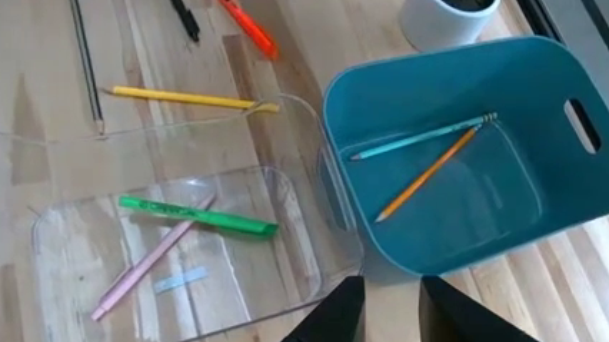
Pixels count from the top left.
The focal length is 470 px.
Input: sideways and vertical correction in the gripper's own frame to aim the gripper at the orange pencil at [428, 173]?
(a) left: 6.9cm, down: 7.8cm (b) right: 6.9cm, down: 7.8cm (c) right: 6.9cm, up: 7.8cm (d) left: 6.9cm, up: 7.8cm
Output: (b)
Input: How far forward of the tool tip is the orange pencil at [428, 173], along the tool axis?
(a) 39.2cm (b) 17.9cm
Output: (a)
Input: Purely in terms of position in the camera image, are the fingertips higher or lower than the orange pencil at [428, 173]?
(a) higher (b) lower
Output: (b)
